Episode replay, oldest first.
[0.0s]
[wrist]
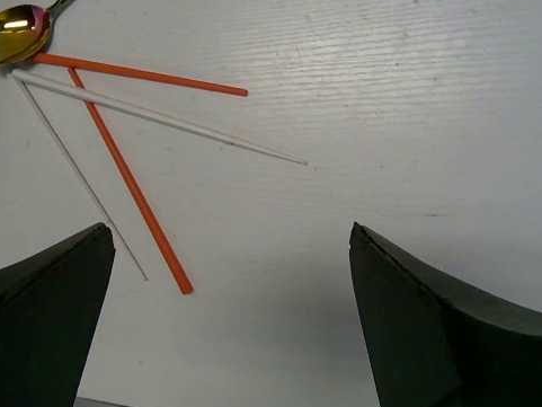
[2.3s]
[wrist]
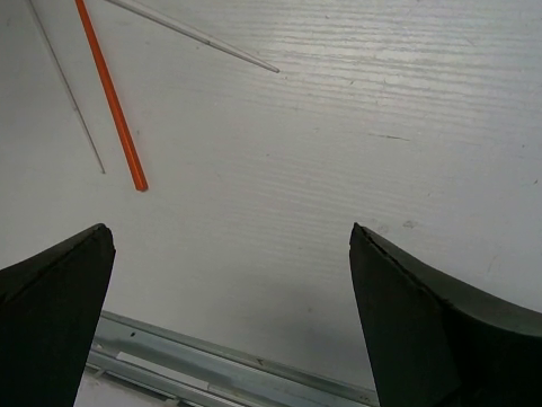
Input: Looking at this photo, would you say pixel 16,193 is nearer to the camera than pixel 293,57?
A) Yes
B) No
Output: B) No
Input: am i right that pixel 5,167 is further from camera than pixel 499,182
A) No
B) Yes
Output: B) Yes
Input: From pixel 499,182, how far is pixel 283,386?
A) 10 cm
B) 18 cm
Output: B) 18 cm
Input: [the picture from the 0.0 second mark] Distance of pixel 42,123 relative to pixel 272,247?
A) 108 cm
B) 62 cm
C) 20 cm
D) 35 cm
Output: C) 20 cm
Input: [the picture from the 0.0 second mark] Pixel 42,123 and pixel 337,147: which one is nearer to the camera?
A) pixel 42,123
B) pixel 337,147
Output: B) pixel 337,147
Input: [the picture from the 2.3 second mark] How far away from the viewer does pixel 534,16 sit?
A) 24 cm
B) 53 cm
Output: A) 24 cm
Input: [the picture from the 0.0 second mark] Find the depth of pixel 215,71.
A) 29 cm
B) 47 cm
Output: A) 29 cm
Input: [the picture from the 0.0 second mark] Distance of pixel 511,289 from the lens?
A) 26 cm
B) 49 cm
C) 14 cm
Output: A) 26 cm
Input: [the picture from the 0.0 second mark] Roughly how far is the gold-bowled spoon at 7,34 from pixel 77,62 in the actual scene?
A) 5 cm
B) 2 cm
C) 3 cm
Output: A) 5 cm
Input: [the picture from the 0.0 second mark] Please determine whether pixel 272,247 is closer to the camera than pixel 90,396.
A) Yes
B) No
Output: A) Yes
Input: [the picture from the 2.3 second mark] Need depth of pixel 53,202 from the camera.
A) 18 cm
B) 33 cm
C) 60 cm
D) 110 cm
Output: B) 33 cm
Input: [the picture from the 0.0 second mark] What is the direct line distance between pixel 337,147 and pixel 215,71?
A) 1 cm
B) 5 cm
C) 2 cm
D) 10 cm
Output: D) 10 cm
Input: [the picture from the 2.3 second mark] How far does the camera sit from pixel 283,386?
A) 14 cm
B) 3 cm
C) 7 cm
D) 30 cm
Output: D) 30 cm
